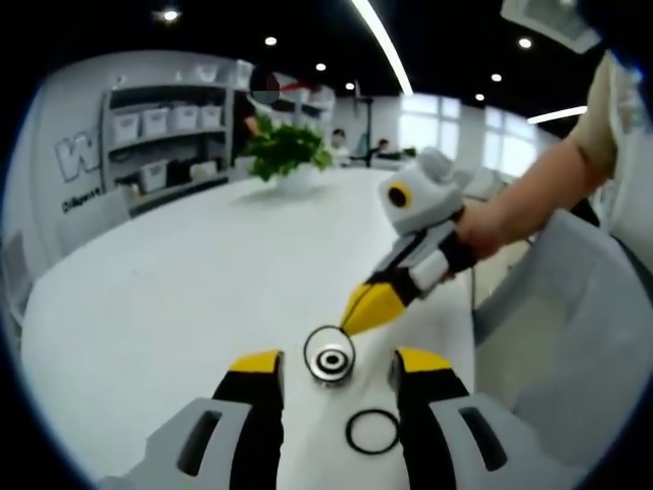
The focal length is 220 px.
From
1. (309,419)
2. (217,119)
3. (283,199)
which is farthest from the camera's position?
(217,119)

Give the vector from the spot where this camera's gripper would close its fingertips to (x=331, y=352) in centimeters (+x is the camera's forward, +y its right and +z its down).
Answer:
(7.3, -0.7, 3.8)

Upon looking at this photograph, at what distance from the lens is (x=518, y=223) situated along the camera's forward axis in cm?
17.9

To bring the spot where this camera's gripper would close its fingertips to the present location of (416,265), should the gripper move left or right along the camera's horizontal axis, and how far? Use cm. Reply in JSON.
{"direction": "right", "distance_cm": 6.0}

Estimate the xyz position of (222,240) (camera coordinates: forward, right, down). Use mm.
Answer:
(451, -255, -22)

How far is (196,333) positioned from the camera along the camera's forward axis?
0.21 metres

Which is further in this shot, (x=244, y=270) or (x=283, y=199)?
(x=283, y=199)

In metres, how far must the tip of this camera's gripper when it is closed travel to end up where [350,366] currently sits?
0.08

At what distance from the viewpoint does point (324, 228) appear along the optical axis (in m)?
0.51

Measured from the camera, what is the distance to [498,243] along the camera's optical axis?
0.19 m

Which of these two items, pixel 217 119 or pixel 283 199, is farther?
pixel 217 119

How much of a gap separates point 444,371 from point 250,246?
42.1 cm

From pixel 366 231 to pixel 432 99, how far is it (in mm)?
4984

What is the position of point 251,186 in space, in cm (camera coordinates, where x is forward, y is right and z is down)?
(103.3, -42.9, -33.1)

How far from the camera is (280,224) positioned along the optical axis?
21.31 inches

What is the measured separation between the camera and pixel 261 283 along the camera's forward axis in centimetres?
31.7

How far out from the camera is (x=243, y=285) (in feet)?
1.02

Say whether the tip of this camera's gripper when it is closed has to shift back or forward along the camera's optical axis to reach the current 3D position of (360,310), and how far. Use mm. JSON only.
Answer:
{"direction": "forward", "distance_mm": 40}

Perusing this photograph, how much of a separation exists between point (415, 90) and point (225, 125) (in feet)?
13.52

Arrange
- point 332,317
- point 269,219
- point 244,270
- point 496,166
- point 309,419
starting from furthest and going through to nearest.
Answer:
point 496,166, point 269,219, point 244,270, point 332,317, point 309,419

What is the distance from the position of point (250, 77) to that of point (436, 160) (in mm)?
3378

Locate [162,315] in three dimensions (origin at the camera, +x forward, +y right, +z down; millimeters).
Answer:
(230, -247, 95)

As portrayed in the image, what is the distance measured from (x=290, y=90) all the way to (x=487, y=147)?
4.15 metres

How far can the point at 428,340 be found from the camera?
0.724 feet

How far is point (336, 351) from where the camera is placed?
19.0 cm

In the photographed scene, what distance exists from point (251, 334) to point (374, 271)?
158 mm
